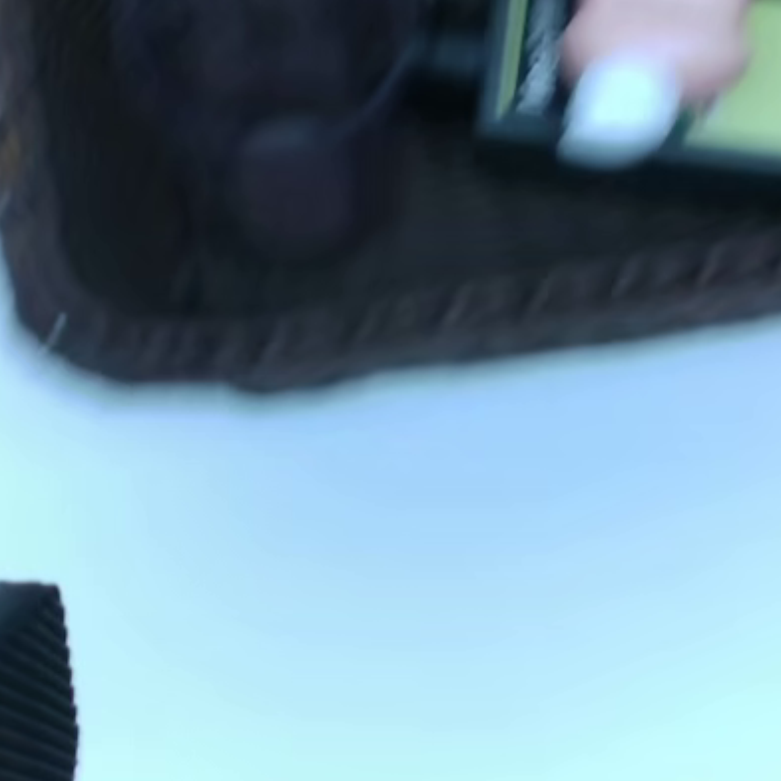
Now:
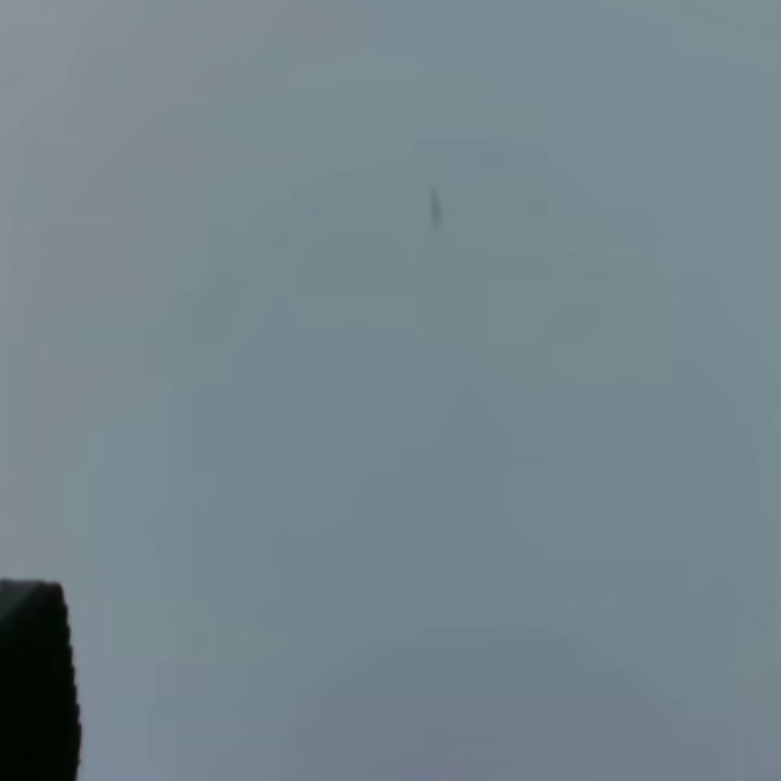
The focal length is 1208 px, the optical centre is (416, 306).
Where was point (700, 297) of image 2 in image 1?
out of view
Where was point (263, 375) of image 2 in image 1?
out of view
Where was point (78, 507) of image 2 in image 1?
out of view
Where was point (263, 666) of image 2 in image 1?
out of view
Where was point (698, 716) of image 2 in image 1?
out of view
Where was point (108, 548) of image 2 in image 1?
out of view
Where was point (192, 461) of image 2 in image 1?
out of view
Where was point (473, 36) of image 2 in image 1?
out of view
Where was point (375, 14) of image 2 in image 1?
out of view
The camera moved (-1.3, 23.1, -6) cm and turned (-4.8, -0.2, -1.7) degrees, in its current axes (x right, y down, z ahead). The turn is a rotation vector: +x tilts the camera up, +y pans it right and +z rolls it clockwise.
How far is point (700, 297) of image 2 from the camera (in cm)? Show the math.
In image 1: out of view, so can't triangulate
Estimated depth ≈ 38.9 cm
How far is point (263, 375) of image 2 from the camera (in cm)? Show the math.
In image 1: out of view, so can't triangulate
Estimated depth ≈ 38.4 cm
